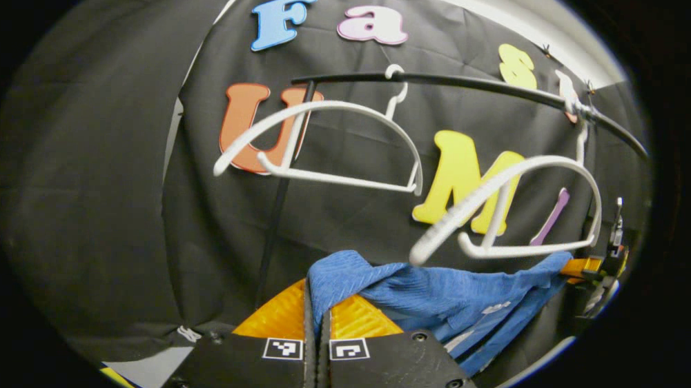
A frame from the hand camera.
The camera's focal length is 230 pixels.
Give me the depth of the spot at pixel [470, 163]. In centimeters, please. 52.4 cm
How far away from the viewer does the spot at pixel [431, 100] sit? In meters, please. 0.531 m
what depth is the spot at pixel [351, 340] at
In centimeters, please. 6.8 cm
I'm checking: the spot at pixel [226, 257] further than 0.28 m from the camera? yes
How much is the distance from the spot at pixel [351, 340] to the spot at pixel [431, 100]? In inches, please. 24.8 in
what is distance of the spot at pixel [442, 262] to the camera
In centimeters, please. 57.6 cm
